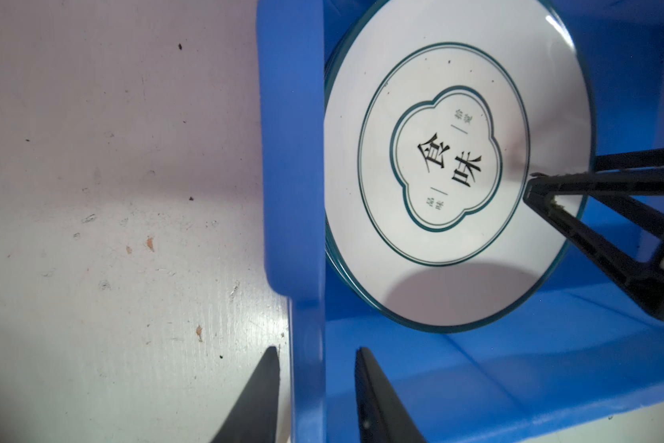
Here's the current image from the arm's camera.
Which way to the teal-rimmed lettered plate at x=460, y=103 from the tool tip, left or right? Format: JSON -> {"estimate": "right"}
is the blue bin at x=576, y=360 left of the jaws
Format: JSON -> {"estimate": false}
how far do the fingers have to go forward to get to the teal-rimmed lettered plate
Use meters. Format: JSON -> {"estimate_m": 0.117}
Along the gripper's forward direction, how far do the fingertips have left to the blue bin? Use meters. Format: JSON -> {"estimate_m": 0.038}
